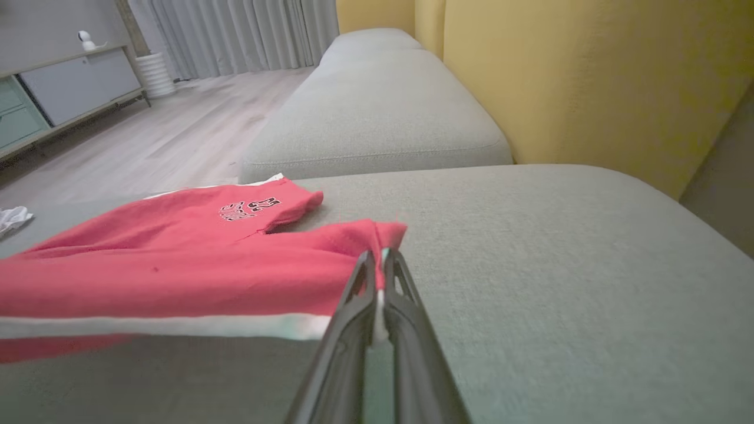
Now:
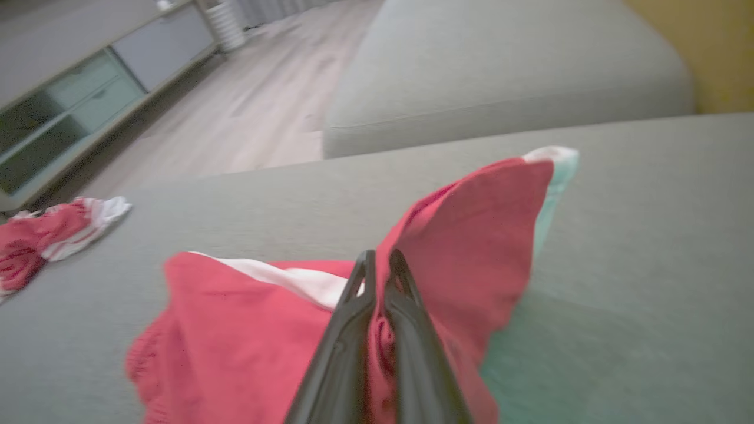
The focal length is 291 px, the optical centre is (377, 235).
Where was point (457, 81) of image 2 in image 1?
[352, 137]
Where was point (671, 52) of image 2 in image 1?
[495, 129]
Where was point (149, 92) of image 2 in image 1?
[56, 126]
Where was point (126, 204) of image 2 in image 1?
[29, 213]
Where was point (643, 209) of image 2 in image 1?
[442, 208]
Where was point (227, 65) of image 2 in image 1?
[150, 111]
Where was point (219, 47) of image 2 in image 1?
[144, 93]
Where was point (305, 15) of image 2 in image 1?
[239, 77]
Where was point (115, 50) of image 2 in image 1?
[23, 80]
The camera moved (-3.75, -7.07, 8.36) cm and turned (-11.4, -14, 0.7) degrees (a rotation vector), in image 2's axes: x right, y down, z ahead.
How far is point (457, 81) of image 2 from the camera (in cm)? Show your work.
Same point in image 1: (352, 137)
Lens distortion: small
Without the rotation = (352, 137) rotated by (11.4, 14, -0.7) degrees = (423, 65)
Disparity in x = 423 - 457 = -34 px
Pixels from centre = 423 - 377 = 46 px
Depth = (focal length * move right - pixels from centre * move ahead) / disparity = (291 * (-3.75) - 46 * 8.36) / (-34) = (-1091.25 - 384.56) / (-34) = -1475.81 / (-34) = 43.4 cm
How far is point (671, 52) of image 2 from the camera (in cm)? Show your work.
Same point in image 1: (495, 129)
Lens distortion: too large to triangulate
Depth by eye ~ 36.5 cm
